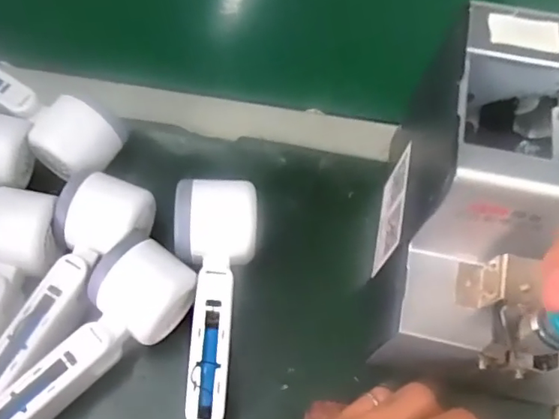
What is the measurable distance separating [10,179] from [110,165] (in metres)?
0.075

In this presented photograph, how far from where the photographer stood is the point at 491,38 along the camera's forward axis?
1.014ft

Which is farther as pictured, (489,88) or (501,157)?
(489,88)

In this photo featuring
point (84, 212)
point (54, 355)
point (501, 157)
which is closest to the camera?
point (501, 157)

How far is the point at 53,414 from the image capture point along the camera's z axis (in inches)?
12.31

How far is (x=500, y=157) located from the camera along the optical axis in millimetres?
274

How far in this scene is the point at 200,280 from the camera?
0.337 m

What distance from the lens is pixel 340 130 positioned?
17.79 inches

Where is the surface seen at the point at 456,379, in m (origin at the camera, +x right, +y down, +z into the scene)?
(0.105, 0.103, 0.330)

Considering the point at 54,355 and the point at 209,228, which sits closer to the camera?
the point at 54,355

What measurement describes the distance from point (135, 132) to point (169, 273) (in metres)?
0.134

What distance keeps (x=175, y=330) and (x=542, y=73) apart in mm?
264

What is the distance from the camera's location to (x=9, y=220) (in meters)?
0.349

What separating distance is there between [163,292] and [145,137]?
0.468ft

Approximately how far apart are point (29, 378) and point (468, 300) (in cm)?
25.8

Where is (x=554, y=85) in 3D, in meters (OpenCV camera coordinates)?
(0.146, -0.065, 0.319)

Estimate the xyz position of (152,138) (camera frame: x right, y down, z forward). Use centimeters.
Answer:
(-10.1, -5.6, 41.7)

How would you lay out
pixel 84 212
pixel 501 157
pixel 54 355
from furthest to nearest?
pixel 84 212 → pixel 54 355 → pixel 501 157

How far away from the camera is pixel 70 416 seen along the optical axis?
328 mm

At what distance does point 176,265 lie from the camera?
341mm

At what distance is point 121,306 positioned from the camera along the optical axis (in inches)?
12.66

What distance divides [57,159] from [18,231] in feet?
0.193
